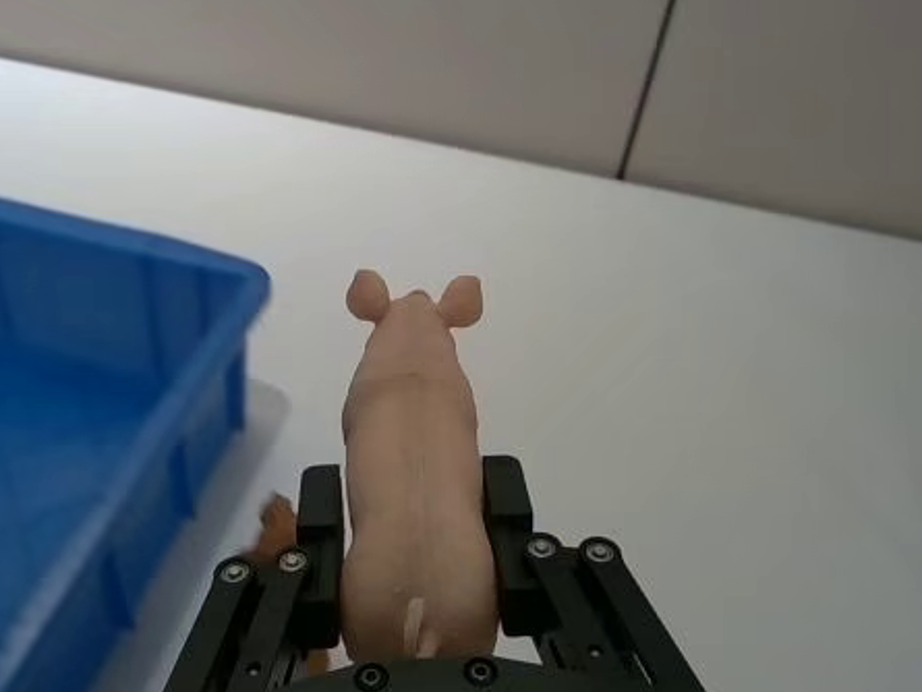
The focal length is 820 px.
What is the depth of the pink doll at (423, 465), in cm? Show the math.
Actual span ~ 2.6 cm
Endpoints: (347, 465), (479, 465)
Span in pixels = 479 - 347 = 132 px
Depth = focal length * actual span / span in pixels = 820 * 2.6 / 132 = 16.2 cm
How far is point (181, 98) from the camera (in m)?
0.575
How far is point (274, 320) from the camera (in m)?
0.402
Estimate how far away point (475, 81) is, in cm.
53.9
